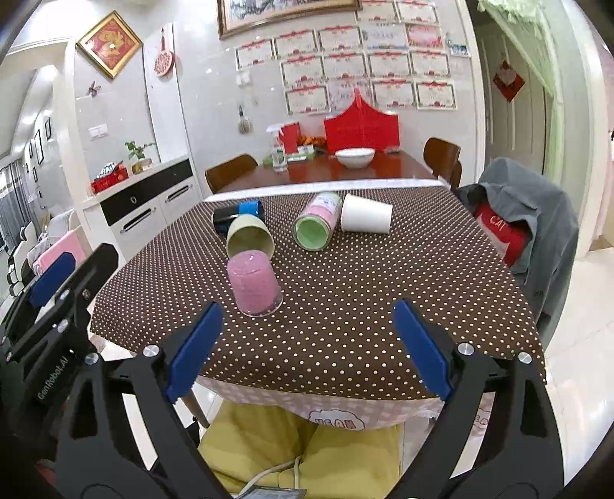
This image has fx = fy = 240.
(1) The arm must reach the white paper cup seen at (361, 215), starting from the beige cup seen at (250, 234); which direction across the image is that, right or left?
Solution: right
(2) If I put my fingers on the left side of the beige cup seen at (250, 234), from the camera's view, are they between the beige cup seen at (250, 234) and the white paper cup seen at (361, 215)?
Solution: no
